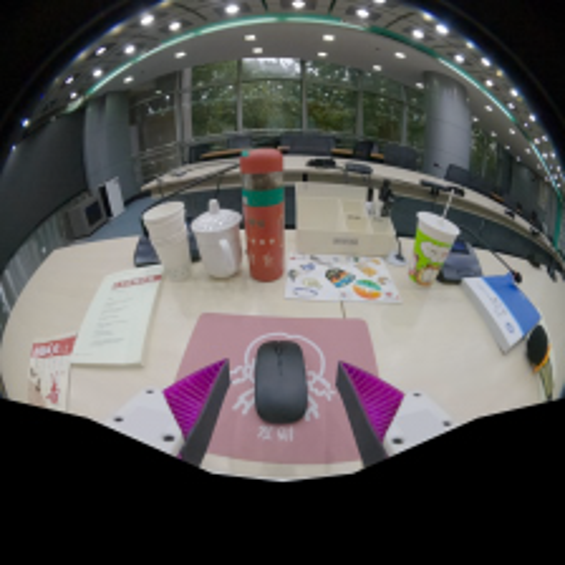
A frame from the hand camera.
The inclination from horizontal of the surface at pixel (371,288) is 1 degree.
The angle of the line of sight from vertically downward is 51 degrees.
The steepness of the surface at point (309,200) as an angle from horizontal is 29 degrees.
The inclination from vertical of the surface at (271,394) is 79 degrees.
